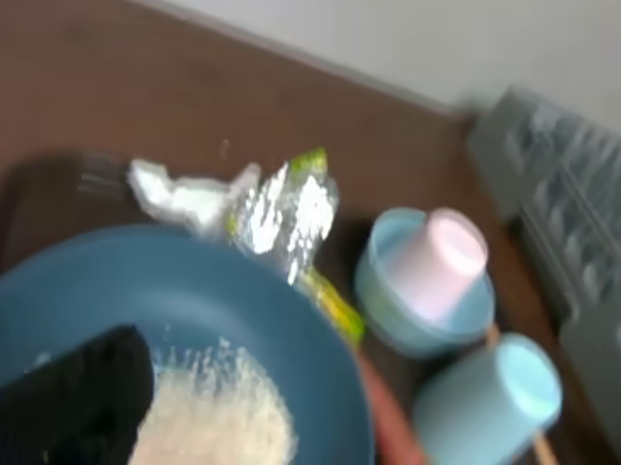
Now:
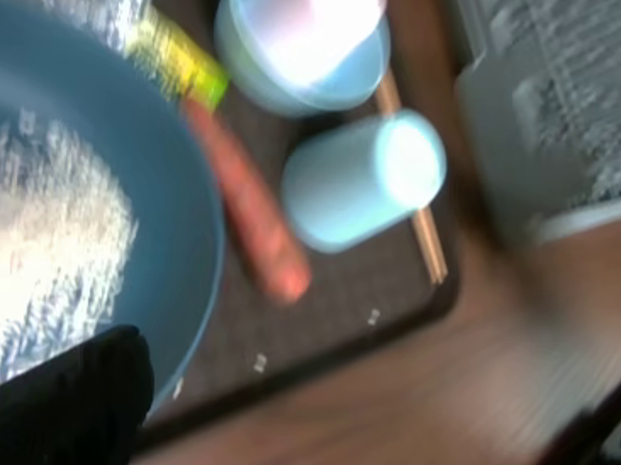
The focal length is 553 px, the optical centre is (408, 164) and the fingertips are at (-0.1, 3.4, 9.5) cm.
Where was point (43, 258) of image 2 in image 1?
[225, 461]
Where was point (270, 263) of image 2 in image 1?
out of view
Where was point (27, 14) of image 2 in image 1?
[239, 261]
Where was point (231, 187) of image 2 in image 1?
[377, 407]
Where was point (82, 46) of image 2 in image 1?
[273, 285]
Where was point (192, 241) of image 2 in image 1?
[346, 447]
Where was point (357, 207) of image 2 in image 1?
[485, 427]
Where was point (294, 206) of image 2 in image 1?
[424, 437]
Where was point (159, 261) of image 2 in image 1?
out of view
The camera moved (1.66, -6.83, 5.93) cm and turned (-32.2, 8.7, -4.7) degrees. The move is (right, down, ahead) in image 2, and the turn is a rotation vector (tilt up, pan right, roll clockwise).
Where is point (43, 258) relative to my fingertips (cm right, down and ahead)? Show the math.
Match in image 1: (225, 461)
Lens distortion: small
Without the rotation = (225, 461) rotated by (32.2, -8.7, 4.7) degrees = (142, 114)
Shift in y = 114 - 258 = -144 px
Pixels from centre = 114 - 164 = -50 px
Depth = (focal length * move down - pixels from centre * move ahead) / shift = (553 * (-6.83) - (-50) * 5.93) / (-144) = (-3776.99 - (-296.5)) / (-144) = -3480.49 / (-144) = 24.2 cm
Right of the camera ~ -16.2 cm
Down from the camera ~ 4.2 cm
Offset = (right, down, depth) - fingertips = (-16.2, 4.2, 24.2) - (-0.1, 3.4, 9.5) = (-16.1, 0.8, 14.7) cm
Would the fingertips close on that exact spot? no
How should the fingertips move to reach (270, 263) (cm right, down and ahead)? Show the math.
Match in image 1: out of view, so can't triangulate
Depth ~ 30.6 cm
Right of the camera = (x - centre x) * depth / focal length = (270 - 408) * 30.6 / 553 = -7.6 cm
Down from the camera = (y - centre y) * depth / focal length = (263 - 164) * 30.6 / 553 = 5.5 cm
Offset = (right, down, depth) - fingertips = (-7.6, 5.5, 30.6) - (-0.1, 3.4, 9.5) = (-7.5, 2.1, 21.1) cm
Would the fingertips close on that exact spot? no
